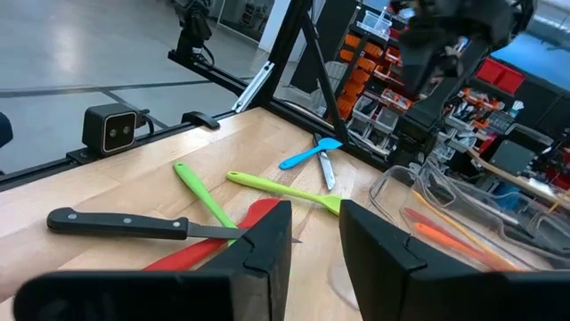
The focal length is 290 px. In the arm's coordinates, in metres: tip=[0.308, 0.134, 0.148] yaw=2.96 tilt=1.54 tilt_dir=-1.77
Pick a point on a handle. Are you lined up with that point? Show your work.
Handle: at (68, 222)
Spot straight below the gripper: below the picture
Gap right in the picture ≈ -0.142 m
Gap up in the picture ≈ 0.091 m
Picture right, in the arm's axes = (cos(yaw), sin(yaw)) = (cos(2.96), sin(2.96)) = (-0.984, 0.181)
Picture up, in the arm's axes = (-sin(yaw), cos(yaw)) = (-0.181, -0.984)
Move = gap right × picture right + gap up × picture up = -0.142 × (-0.984, 0.181) + 0.091 × (-0.181, -0.984) = (0.123, -0.115) m
Goal = tip + move = (0.308, 0.134) + (0.123, -0.115) = (0.431, 0.019) m
Distance to move = √(0.123² + (-0.115)²) = 0.168 m
Lined up (within 0.02 m)? 0.168 ≥ 0.02, so no
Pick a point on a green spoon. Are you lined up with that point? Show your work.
Green spoon: at (329, 201)
Spot straight below the gripper: below the picture
Gap right in the picture ≈ 0.106 m
Gap up in the picture ≈ 0.269 m
Picture right, in the arm's axes = (cos(yaw), sin(yaw)) = (cos(2.96), sin(2.96)) = (-0.984, 0.181)
Picture up, in the arm's axes = (-sin(yaw), cos(yaw)) = (-0.181, -0.984)
Move = gap right × picture right + gap up × picture up = 0.106 × (-0.984, 0.181) + 0.269 × (-0.181, -0.984) = (-0.153, -0.246) m
Goal = tip + move = (0.308, 0.134) + (-0.153, -0.246) = (0.155, -0.112) m
Distance to move = √((-0.153)² + (-0.246)²) = 0.290 m
Lined up (within 0.02 m)? 0.290 ≥ 0.02, so no
